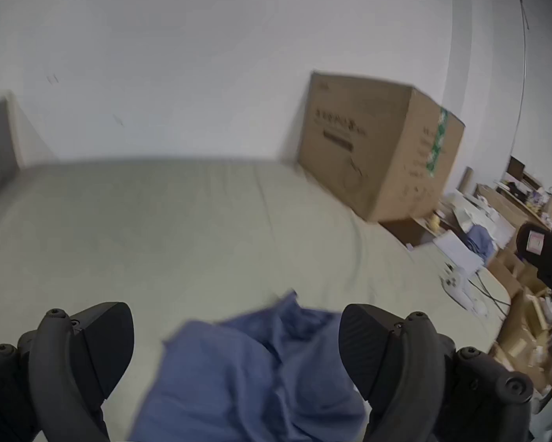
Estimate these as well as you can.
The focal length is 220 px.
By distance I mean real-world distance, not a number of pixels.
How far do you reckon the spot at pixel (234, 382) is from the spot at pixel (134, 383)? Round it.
15 centimetres
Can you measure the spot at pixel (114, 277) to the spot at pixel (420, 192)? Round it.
109 centimetres
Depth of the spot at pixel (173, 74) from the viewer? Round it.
74 centimetres
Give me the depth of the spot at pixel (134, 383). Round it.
22 centimetres
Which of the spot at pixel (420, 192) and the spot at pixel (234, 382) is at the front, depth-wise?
the spot at pixel (234, 382)
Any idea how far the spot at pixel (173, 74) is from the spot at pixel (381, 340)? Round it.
106 centimetres
